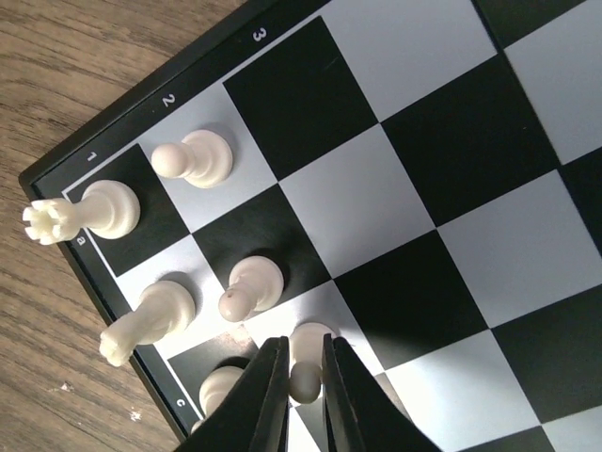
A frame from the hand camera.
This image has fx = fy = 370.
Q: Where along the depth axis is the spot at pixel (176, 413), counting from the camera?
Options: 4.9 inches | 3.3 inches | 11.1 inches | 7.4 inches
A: 4.9 inches
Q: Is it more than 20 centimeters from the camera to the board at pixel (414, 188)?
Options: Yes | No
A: No
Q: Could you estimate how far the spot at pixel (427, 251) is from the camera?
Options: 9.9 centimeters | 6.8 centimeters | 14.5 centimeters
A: 9.9 centimeters
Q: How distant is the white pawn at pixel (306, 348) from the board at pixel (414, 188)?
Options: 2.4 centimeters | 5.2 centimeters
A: 5.2 centimeters
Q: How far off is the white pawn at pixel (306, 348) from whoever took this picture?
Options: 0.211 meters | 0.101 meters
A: 0.101 meters
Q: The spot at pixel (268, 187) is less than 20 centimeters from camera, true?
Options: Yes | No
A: Yes
